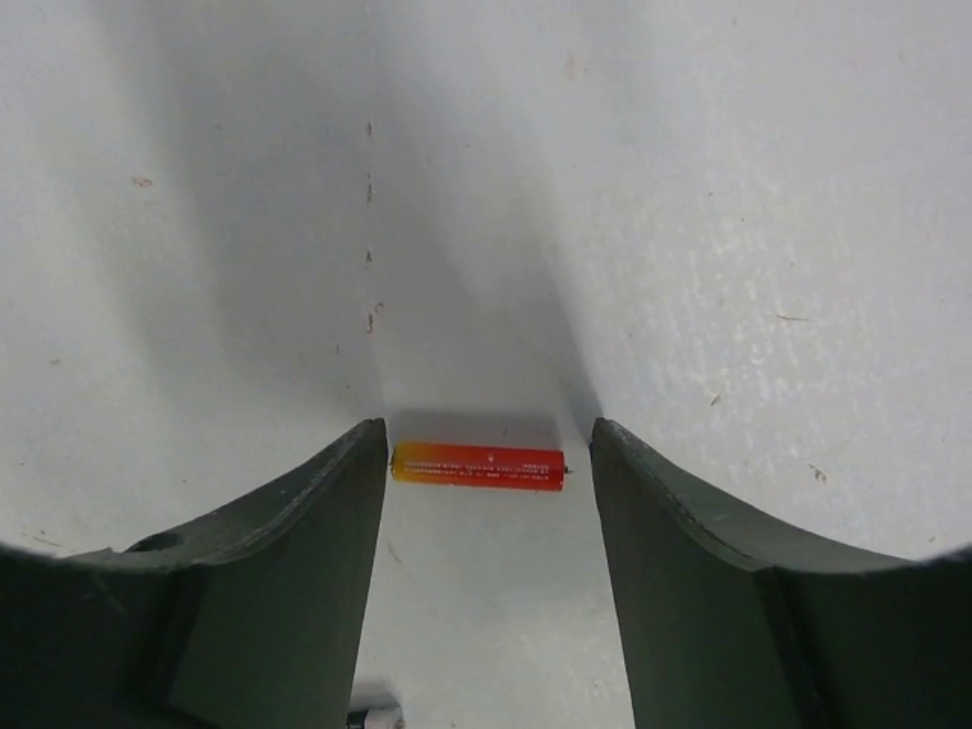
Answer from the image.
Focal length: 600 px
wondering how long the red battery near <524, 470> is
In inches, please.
1.7
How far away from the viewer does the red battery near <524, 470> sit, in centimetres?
14.9
